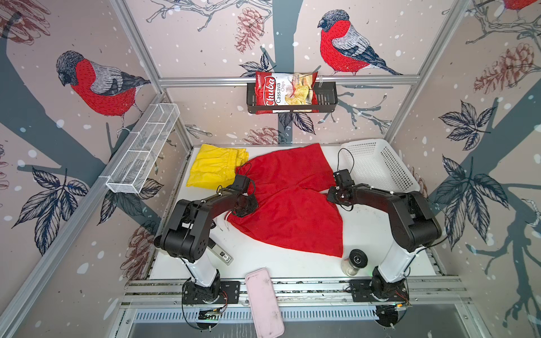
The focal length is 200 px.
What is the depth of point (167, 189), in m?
1.08
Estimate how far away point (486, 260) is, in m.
0.67
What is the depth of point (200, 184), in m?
1.02
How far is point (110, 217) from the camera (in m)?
0.70
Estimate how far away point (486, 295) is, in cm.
67.6
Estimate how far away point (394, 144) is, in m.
1.22
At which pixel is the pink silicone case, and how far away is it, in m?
(263, 303), 0.703 m
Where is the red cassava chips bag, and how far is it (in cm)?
(277, 92), 91.4 cm
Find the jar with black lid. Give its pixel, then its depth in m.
(356, 259), 0.713 m
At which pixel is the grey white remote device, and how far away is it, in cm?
(217, 251), 80.5 cm
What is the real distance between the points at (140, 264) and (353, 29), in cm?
129.4
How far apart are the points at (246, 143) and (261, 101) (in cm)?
41.0
